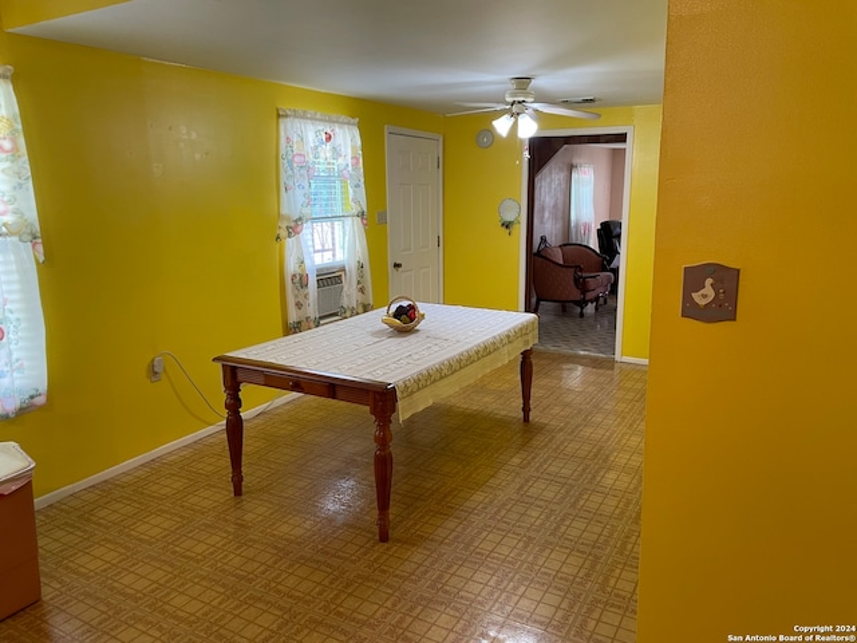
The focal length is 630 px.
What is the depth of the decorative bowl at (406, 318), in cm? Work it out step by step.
Edges: (386, 306), (420, 323)
Real size: about 21.0 cm
Size in pixels = sqrt((420 - 386)^2 + (323 - 306)^2) = 38 px
Distance from the camera = focal length * real size / size in pixels = 630 * 21.0 / 38 = 348.2 cm
